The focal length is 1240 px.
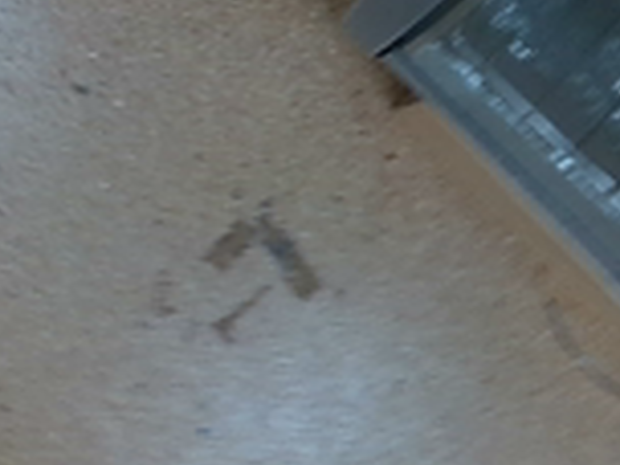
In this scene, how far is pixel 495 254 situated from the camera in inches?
20.70

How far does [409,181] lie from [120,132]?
0.121 m

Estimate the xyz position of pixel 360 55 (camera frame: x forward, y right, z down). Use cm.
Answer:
(51.4, 2.1, -7.3)

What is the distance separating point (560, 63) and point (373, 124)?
0.349ft

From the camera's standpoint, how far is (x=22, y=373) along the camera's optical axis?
507 mm

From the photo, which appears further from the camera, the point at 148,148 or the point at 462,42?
the point at 148,148

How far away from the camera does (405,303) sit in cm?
52.3

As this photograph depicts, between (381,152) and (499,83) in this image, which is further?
(381,152)

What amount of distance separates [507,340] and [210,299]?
127 mm

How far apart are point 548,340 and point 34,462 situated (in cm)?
22.0

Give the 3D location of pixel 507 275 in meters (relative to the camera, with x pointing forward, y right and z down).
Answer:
(0.527, 0.083, 0.018)

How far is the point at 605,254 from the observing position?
0.454 meters

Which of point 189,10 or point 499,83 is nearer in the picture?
point 499,83

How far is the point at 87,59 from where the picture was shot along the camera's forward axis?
0.502m

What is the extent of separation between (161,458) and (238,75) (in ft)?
0.529

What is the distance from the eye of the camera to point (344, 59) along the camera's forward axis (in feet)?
1.686

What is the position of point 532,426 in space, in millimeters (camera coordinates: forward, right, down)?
(533, 94, 82)

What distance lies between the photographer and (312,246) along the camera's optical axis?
517 mm

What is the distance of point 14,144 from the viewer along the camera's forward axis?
50.1 centimetres

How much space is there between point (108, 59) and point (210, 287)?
0.334ft

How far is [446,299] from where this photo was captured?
1.722 ft
